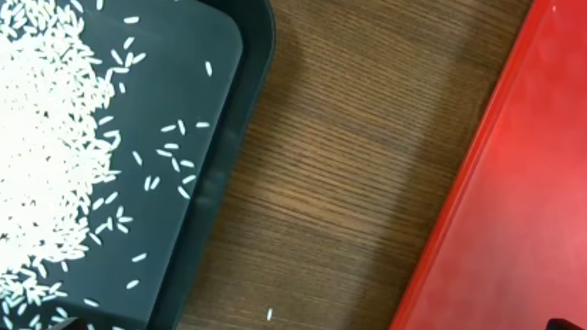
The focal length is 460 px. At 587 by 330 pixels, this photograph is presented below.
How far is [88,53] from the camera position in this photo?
7.69 inches

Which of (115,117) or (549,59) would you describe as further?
(549,59)

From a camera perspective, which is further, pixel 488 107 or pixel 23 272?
pixel 488 107

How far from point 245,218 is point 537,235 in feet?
0.51

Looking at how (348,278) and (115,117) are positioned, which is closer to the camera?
(115,117)

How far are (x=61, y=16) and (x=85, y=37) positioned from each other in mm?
12

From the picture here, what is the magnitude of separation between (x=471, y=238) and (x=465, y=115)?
64 millimetres

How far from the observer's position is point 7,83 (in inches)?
7.58

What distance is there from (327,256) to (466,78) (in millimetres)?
111

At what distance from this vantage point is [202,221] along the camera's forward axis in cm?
21.0

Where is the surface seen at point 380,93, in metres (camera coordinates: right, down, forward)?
(0.041, -0.034, 0.218)

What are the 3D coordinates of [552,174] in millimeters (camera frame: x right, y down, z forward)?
(137, 5, 235)

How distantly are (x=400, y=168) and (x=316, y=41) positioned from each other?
7.3 centimetres

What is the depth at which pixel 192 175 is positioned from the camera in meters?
0.21

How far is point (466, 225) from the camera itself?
233mm

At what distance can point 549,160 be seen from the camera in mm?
233

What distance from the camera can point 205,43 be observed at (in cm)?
20.2

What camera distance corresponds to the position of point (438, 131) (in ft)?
0.74

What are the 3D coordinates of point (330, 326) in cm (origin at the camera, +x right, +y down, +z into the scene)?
(1.9, 8.3, 23.3)

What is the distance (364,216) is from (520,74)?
0.10 metres

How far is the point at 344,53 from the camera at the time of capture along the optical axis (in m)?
0.21
